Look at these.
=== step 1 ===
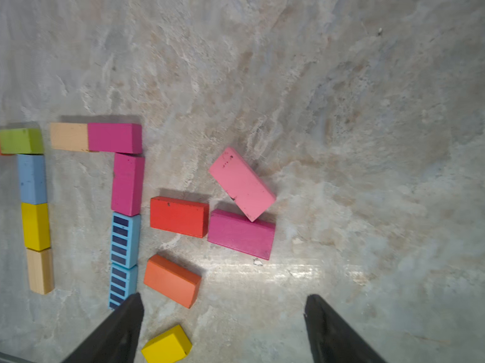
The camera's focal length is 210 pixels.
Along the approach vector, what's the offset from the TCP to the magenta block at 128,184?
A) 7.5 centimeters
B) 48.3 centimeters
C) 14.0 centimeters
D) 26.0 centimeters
C)
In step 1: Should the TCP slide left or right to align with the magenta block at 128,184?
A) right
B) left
B)
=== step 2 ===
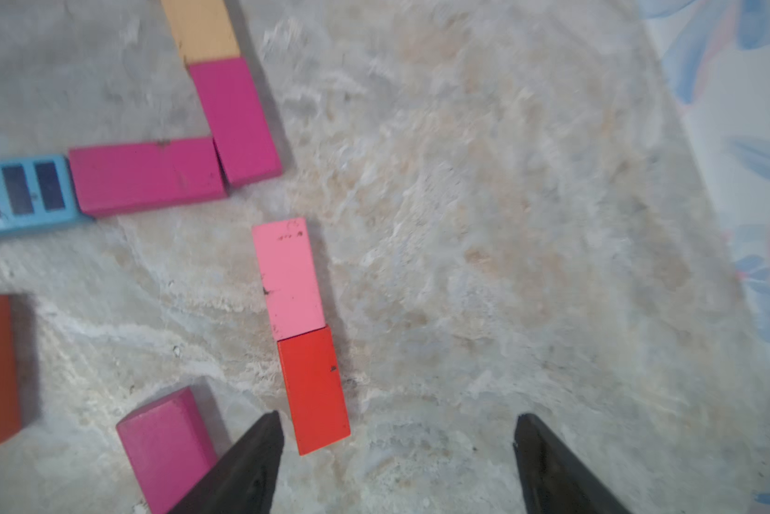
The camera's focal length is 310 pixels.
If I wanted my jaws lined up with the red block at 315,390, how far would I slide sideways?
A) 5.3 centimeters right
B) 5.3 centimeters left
B)
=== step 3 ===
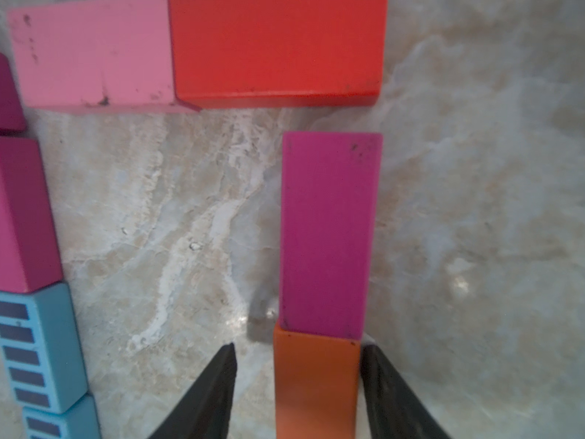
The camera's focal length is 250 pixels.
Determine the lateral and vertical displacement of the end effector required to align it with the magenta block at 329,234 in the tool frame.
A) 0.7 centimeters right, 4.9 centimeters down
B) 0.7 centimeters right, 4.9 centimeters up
B)
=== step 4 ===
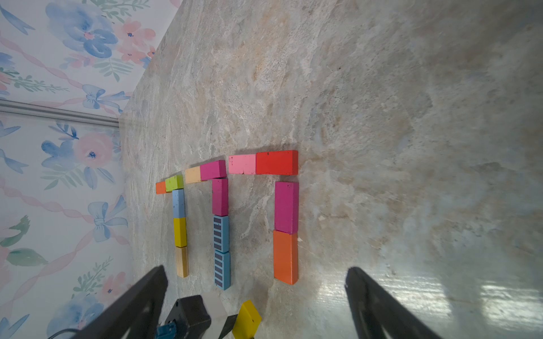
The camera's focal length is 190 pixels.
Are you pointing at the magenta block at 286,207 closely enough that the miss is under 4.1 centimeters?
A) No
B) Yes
A)
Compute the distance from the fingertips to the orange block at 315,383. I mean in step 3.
0.9 centimeters
